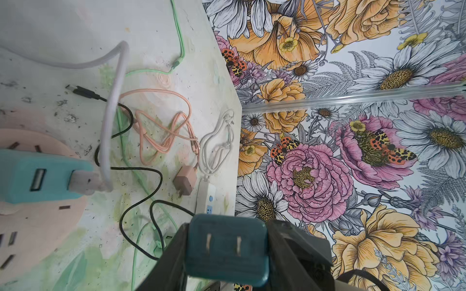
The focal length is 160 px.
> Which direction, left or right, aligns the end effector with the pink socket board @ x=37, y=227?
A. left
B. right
A.
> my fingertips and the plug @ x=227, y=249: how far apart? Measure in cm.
1.9 centimetres
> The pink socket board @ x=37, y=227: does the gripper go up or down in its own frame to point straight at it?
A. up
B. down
B.
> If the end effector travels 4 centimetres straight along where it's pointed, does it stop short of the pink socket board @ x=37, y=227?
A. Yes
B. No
B.
